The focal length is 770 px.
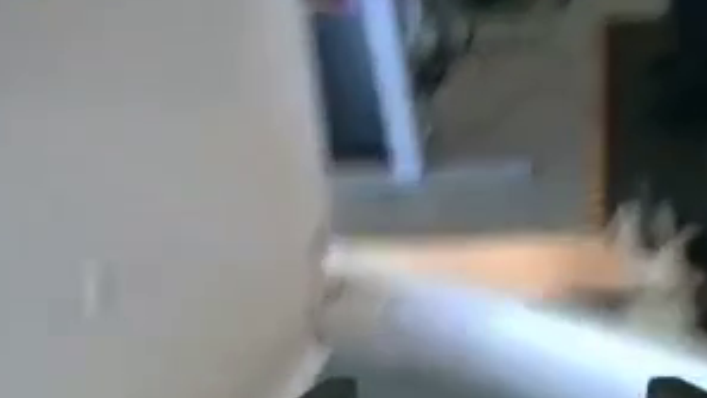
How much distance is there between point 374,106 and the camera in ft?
8.11

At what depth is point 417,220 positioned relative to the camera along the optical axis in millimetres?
2278

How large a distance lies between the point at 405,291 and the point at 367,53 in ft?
7.07

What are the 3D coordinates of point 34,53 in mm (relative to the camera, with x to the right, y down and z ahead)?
(-68, -31, 177)

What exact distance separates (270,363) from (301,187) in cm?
6.3

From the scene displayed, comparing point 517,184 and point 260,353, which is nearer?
point 260,353

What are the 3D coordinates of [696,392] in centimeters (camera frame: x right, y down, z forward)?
(4.4, 2.4, 9.2)

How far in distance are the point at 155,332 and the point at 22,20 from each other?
0.09 meters

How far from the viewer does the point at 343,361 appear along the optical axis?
11.01 inches

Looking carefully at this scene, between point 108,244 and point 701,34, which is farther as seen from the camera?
point 701,34

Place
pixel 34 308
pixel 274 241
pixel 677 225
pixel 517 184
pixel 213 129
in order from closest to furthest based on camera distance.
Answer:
1. pixel 34 308
2. pixel 213 129
3. pixel 274 241
4. pixel 677 225
5. pixel 517 184

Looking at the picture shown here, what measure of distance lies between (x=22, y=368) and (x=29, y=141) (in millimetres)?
54

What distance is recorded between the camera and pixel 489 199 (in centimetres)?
229.5

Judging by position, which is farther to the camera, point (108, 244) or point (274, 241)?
point (274, 241)

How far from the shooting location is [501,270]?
728mm

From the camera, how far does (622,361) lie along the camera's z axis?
0.21 m

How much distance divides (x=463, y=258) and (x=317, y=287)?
19.64 inches

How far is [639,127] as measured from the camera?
8.050ft

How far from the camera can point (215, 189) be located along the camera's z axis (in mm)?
229

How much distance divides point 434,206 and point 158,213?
7.011 ft

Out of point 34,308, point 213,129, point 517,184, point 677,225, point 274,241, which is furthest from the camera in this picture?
point 517,184

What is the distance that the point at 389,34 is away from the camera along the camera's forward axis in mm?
2275

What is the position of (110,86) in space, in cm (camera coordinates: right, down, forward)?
(-5.7, -2.6, 19.4)
